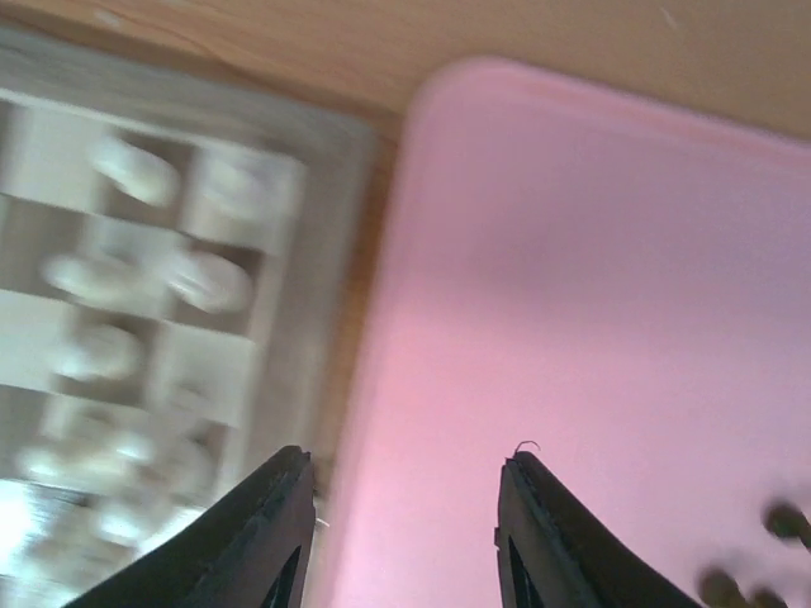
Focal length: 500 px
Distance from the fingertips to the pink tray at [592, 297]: 144 millimeters.
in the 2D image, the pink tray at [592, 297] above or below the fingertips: Above.
